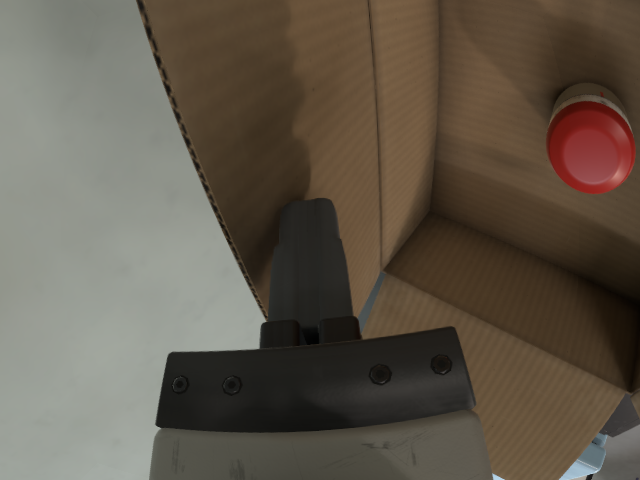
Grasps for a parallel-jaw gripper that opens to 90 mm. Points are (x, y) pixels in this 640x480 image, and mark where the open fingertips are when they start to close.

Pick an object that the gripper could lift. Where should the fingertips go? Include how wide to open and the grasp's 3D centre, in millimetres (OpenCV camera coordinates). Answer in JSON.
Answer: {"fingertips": [[566, 185], [621, 80]], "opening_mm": 90, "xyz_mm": [180, -67, 156]}

